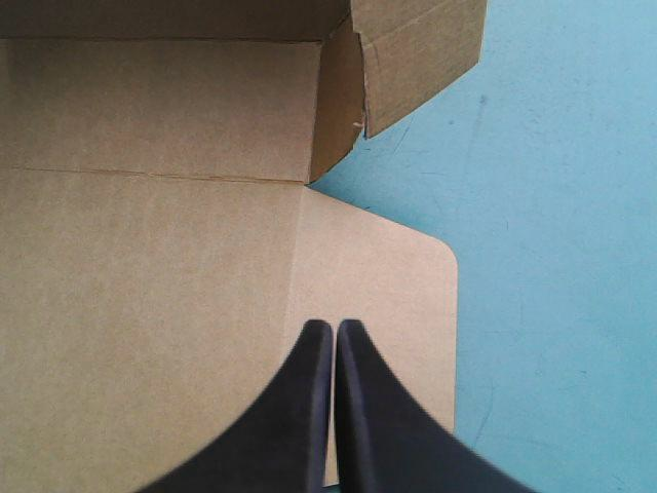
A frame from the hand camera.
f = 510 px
I'd like the distance from the camera to the spot at pixel column 540, row 410. Use centimetres. Answer: About 30.5 cm from the camera.
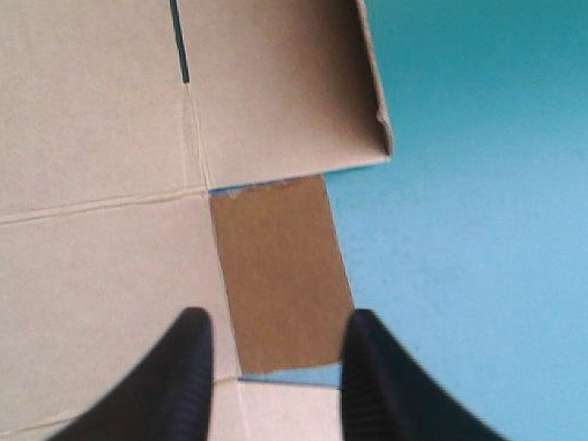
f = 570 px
I'd like the distance from the camera to the spot at pixel column 458, row 132. Use centimetres. Answer: About 35.1 cm from the camera.
